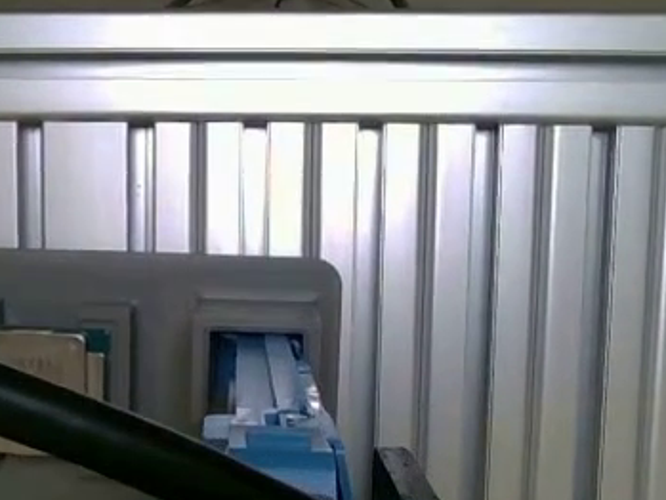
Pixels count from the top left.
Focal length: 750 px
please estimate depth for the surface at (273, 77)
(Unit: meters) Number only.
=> 0.264
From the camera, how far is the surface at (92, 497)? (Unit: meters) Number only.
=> 0.253
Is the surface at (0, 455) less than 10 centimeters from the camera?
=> No.
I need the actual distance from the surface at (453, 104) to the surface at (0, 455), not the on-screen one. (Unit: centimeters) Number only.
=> 19.9
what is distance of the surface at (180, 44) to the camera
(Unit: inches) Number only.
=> 10.2
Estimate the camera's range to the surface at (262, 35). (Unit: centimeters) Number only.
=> 26.2
